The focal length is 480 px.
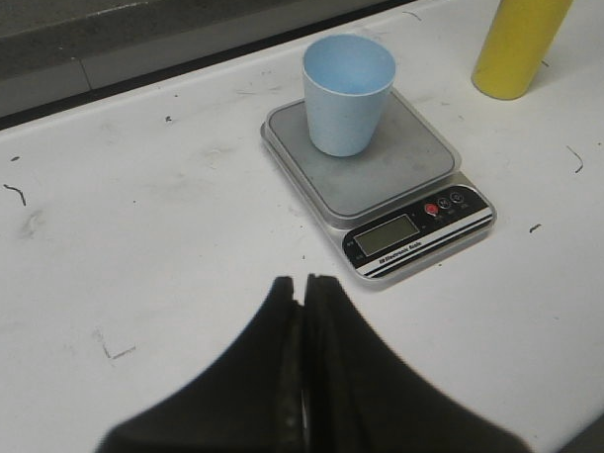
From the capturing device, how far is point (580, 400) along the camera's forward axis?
1.176ft

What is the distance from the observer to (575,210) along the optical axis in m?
0.46

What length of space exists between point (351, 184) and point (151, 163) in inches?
7.77

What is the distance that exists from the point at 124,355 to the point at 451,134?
37.5 centimetres

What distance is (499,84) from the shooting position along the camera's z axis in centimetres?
52.7

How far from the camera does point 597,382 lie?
366 mm

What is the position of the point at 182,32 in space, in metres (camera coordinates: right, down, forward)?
(-0.125, -0.204, 0.503)

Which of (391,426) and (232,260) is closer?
(391,426)

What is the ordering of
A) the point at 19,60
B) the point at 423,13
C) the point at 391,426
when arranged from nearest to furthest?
1. the point at 391,426
2. the point at 19,60
3. the point at 423,13

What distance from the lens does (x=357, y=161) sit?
43.3 cm

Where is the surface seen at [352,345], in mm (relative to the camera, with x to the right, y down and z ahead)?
(9, 21, 86)

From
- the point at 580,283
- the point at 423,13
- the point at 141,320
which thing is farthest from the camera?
the point at 423,13

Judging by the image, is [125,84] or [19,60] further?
[125,84]

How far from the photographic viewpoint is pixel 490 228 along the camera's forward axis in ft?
1.45

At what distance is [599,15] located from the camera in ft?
2.13

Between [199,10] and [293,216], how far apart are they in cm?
23.8

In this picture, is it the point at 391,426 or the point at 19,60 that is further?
the point at 19,60

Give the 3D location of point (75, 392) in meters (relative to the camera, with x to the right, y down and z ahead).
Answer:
(-0.158, 0.115, 0.350)

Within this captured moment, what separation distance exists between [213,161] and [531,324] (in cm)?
31.6

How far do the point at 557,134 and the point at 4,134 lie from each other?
0.57 meters

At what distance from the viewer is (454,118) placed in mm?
522

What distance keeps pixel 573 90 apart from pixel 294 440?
2.017 feet

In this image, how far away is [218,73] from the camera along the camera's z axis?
0.55m
